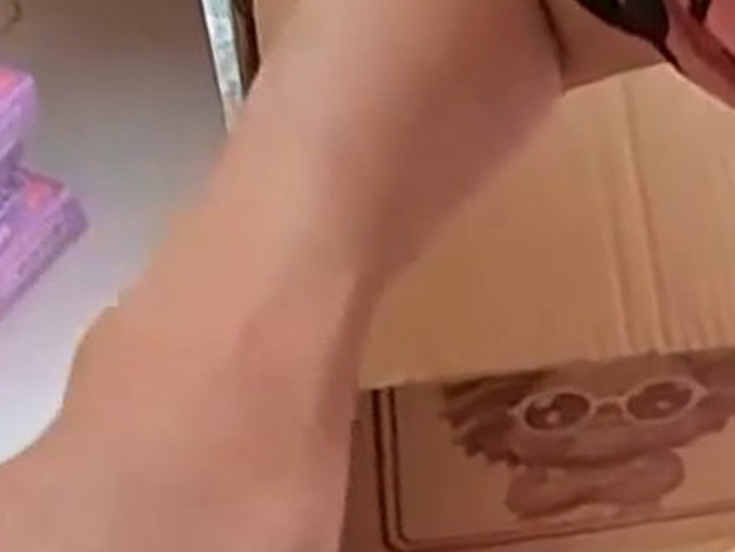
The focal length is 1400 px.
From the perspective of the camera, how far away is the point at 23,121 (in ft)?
1.764

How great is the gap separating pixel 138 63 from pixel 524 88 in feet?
1.302

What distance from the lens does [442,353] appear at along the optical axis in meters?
0.513

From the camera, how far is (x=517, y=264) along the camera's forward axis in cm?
48.2

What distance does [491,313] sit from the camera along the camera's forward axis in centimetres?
50.1

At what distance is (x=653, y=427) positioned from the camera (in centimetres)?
82.7

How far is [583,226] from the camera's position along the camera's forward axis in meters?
0.477

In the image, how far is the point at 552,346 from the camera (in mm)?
519

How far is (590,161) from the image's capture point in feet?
1.490

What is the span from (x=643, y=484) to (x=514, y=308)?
1.331 feet

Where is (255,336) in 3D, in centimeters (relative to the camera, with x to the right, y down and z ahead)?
(-1.8, 0.9, 21.9)

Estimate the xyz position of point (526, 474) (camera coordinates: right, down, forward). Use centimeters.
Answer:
(9.5, 11.8, 84.4)

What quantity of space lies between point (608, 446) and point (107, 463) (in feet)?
2.196

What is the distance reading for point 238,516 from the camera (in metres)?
0.196

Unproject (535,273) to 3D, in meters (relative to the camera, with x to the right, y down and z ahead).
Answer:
(0.058, -0.001, 0.488)
